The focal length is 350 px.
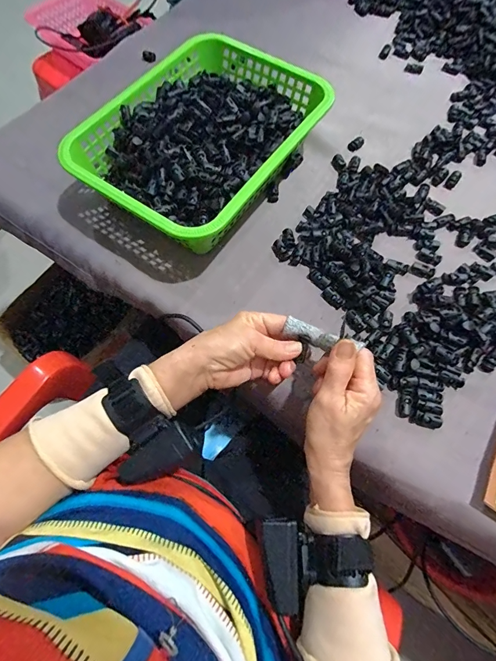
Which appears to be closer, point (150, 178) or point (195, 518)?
point (195, 518)

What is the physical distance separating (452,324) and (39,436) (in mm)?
417

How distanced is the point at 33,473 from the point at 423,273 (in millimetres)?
448

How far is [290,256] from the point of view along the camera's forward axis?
1.429ft

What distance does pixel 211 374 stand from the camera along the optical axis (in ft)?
1.100

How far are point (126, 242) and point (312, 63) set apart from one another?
45.3 centimetres

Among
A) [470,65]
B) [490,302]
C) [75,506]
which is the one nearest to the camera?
[75,506]

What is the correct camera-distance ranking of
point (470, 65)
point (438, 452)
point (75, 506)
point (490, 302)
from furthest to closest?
point (470, 65) > point (490, 302) > point (438, 452) > point (75, 506)

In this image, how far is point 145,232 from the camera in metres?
0.448

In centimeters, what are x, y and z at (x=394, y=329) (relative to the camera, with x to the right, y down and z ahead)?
(16.5, -0.1, 40.0)

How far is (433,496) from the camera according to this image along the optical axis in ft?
1.117

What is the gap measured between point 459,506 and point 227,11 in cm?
84.0

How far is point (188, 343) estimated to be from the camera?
0.331 metres

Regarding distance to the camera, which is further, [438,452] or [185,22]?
[185,22]

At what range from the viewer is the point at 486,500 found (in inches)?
12.72

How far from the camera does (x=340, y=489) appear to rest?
0.985ft

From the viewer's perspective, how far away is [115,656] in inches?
7.39

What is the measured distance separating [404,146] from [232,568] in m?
0.570

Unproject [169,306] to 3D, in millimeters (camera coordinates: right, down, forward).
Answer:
(-91, -28, 408)

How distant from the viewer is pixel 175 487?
1.075ft

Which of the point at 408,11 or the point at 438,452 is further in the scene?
the point at 408,11

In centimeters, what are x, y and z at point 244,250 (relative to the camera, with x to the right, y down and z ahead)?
(-0.5, -9.9, 44.1)

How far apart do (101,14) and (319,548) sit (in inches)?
48.58
